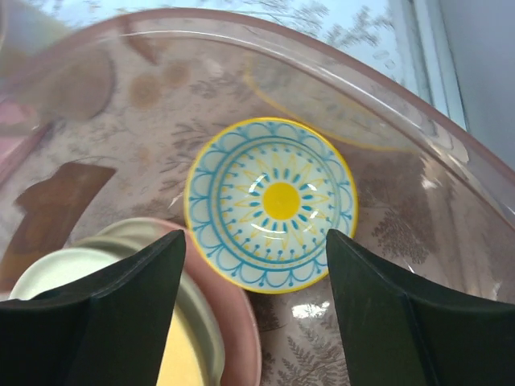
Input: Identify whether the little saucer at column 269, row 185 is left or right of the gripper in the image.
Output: Right
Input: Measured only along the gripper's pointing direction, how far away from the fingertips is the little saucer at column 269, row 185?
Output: 9.3 centimeters
